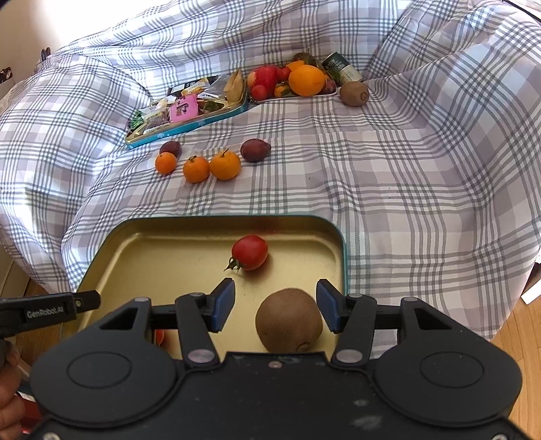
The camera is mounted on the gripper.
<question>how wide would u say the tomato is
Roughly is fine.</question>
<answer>around 0.04 m</answer>
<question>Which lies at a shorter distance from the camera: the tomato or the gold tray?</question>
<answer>the tomato</answer>
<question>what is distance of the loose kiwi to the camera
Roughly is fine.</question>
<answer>around 0.41 m</answer>
